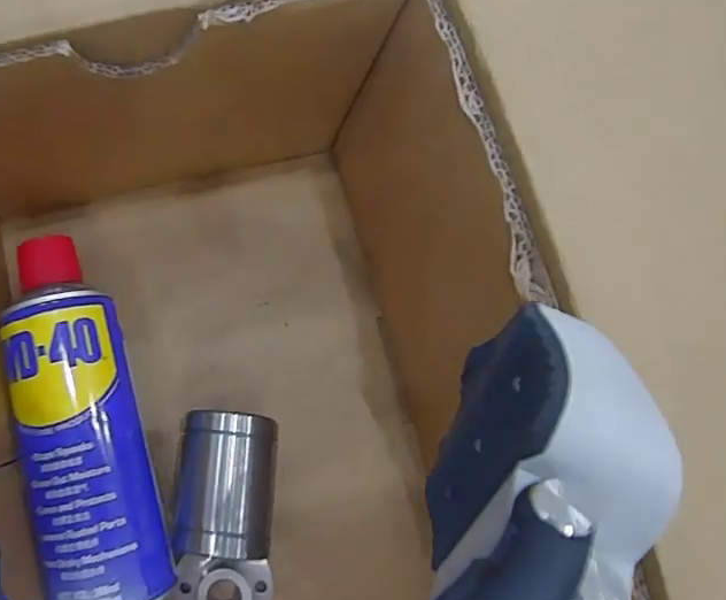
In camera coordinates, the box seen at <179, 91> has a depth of 23.8 cm.
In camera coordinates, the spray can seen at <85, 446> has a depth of 23.5 cm.
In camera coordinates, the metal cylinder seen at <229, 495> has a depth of 26.2 cm.
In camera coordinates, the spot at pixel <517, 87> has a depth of 21.2 cm.
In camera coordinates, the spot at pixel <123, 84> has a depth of 21.7 cm.
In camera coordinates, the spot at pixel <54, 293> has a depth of 24.3 cm.
